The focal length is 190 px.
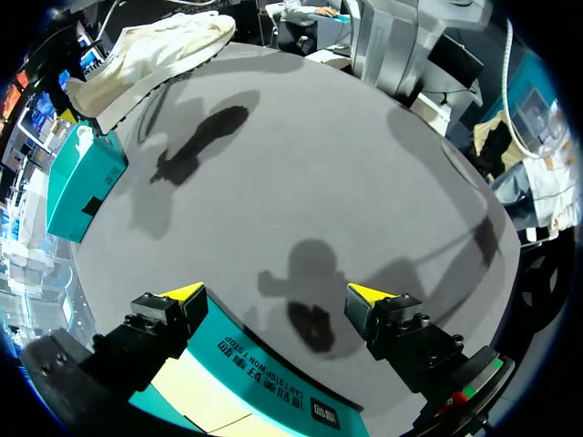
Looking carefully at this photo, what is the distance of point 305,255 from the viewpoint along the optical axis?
290 mm

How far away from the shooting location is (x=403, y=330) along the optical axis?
0.198ft

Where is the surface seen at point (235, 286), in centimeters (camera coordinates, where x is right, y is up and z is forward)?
(-7.8, -10.7, 28.2)

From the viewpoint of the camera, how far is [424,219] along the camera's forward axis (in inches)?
11.42

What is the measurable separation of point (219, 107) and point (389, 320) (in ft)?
1.650

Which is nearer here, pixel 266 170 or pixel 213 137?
pixel 266 170

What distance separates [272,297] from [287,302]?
24mm

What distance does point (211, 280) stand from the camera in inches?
11.25

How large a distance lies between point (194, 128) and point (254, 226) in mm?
288

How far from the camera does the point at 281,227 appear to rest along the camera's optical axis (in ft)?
0.999

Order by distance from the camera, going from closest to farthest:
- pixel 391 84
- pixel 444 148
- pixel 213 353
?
pixel 213 353 → pixel 444 148 → pixel 391 84

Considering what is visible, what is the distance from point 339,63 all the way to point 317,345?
116.4 cm

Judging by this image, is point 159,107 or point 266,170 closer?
point 266,170

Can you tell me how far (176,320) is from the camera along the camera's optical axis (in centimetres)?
6.1

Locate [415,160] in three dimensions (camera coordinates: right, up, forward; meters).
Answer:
(0.274, 0.121, 0.325)

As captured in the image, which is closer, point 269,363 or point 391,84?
point 269,363

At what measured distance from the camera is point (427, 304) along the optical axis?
0.246m

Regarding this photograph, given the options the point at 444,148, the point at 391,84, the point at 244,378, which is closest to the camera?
the point at 244,378

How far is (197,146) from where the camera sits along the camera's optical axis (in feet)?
1.202

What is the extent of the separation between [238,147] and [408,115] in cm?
42.2

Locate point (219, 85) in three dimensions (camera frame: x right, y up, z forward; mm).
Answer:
(-187, 380, 431)

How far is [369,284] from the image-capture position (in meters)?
0.269

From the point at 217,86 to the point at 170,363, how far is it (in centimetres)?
68.3
